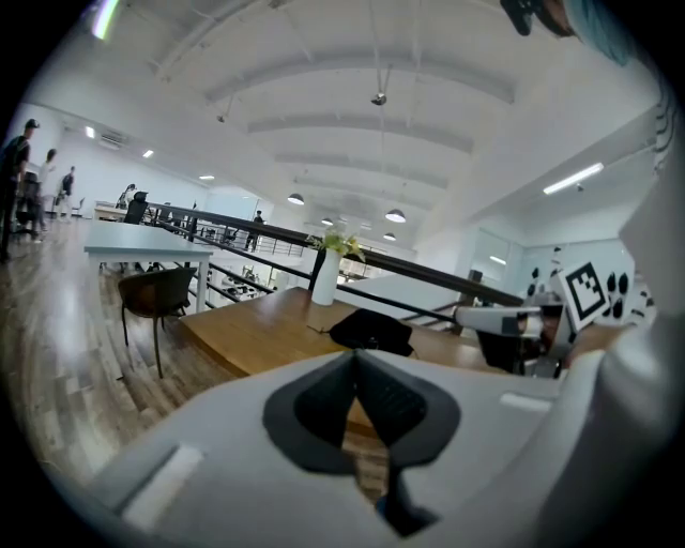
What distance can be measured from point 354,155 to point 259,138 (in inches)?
107.46

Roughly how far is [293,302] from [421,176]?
14.577 ft

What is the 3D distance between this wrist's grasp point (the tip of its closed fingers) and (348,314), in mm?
582

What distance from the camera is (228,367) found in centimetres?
23.8

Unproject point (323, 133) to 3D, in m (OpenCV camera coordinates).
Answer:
(-0.593, -3.266, 3.066)

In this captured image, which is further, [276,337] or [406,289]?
[406,289]

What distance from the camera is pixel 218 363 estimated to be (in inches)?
9.42

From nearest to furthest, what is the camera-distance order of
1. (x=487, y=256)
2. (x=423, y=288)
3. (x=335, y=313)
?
(x=335, y=313) < (x=423, y=288) < (x=487, y=256)

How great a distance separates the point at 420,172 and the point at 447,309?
3.322 meters

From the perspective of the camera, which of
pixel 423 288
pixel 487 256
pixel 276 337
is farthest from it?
pixel 487 256

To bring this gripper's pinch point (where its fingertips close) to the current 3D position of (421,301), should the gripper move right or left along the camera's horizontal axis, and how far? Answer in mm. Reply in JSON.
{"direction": "right", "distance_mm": 1165}

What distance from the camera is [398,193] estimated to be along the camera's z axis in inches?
180.24

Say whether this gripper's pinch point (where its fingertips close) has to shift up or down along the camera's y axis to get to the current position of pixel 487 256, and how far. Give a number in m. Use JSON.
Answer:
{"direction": "up", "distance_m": 0.443}

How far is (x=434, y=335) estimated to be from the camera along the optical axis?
0.665m

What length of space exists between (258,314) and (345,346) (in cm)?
28.3

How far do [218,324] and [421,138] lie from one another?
3.940 metres

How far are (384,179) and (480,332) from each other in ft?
16.287

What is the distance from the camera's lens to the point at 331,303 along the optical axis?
72.9 cm

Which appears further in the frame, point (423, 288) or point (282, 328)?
point (423, 288)

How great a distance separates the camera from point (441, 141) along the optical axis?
239.0cm

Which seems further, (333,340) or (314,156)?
(314,156)

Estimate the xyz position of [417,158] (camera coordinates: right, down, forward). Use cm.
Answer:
(157.0, -259.4, 307.3)

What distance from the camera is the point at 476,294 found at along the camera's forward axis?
0.818 m

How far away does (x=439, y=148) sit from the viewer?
2.551 metres

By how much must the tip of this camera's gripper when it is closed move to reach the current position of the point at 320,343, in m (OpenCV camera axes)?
(-0.085, 0.139, 0.304)

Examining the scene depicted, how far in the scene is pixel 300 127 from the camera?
9.753ft

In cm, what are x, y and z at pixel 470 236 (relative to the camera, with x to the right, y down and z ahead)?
(276.3, -82.9, 312.7)
